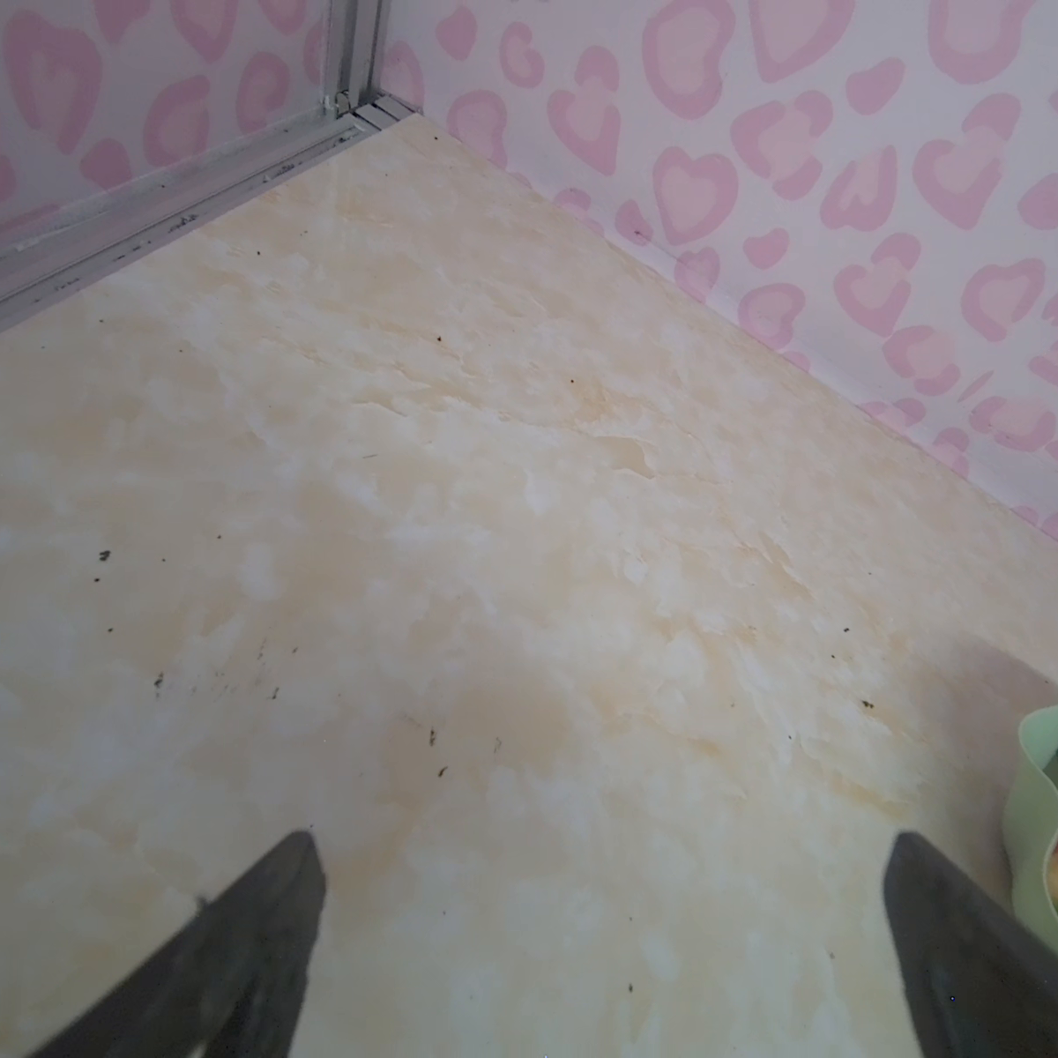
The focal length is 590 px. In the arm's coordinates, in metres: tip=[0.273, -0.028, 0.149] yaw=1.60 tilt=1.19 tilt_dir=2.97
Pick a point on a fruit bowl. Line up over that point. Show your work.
Fruit bowl: pixel (1039, 795)
Where the gripper would land: (406, 960)
Offset right in the image ≈ 0.280 m
Offset up in the image ≈ 0.064 m
Image right, in the arm's axes = (cos(yaw), sin(yaw)) = (cos(1.60), sin(1.60)) = (-0.029, 1.000)
Image up, in the arm's axes = (-sin(yaw), cos(yaw)) = (-1.000, -0.029)
Move = offset right × image right + offset up × image up = 0.280 × (-0.029, 1.000) + 0.064 × (-1.000, -0.029) = (-0.072, 0.278) m
New position = tip + move = (0.273, -0.028) + (-0.072, 0.278) = (0.201, 0.250) m
Length of the move = √((-0.072)² + 0.278²) = 0.287 m
Lined up to begin with (within 0.02 m)? 0.287 ≥ 0.02, so no
